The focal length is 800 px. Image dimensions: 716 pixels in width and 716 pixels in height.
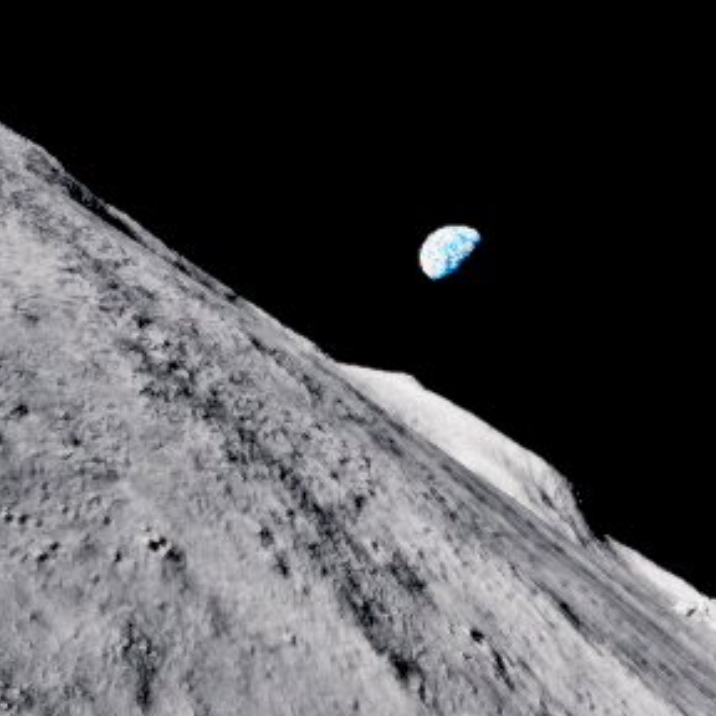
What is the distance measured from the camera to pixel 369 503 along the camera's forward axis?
32.9 meters

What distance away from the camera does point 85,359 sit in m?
25.7

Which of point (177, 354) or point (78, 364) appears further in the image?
point (177, 354)

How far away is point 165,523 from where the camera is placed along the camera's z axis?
59.5 feet

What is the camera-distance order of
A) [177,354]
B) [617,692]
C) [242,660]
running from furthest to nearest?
[177,354], [617,692], [242,660]

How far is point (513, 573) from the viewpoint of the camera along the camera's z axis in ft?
129

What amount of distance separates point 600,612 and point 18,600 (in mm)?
40190

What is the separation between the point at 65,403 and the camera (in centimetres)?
2087

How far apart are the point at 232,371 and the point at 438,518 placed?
42.6 ft

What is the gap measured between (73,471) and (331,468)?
18001mm

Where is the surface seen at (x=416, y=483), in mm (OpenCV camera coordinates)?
(3525, 7473, 47808)

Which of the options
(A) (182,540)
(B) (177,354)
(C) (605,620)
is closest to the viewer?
(A) (182,540)

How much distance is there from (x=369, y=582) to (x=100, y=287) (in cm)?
2340

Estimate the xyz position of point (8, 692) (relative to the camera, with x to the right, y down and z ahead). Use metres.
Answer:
(-4.50, 4.30, 10.57)

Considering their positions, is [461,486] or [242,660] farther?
[461,486]

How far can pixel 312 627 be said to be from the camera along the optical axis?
17.9 m

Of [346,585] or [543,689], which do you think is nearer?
[346,585]

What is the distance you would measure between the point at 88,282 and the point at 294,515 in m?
20.0

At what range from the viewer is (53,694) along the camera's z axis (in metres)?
11.0

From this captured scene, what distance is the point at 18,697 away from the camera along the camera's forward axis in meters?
10.6

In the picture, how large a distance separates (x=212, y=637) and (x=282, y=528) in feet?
25.9

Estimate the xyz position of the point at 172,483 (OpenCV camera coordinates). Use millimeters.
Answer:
(-4715, 3195, 20601)

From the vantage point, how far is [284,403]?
1689 inches
